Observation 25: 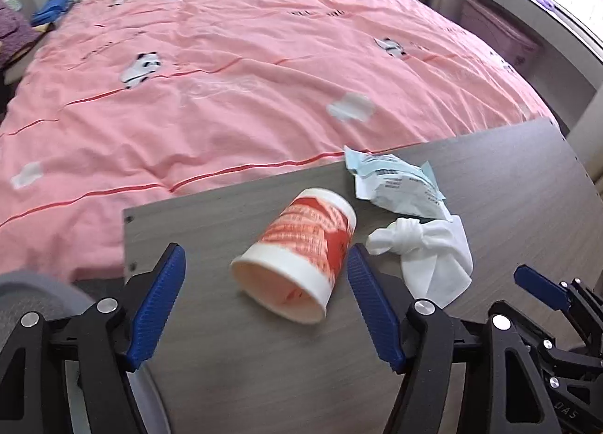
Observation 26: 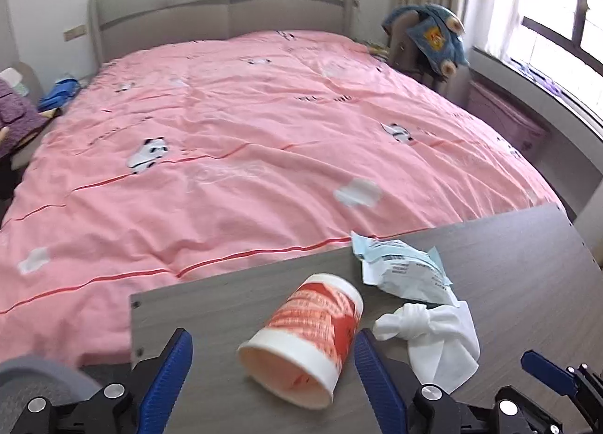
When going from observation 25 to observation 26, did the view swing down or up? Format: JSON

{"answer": "up"}

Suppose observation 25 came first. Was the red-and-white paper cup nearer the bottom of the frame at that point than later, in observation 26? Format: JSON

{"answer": "no"}

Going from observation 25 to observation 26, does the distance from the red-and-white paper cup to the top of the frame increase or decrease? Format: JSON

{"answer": "increase"}

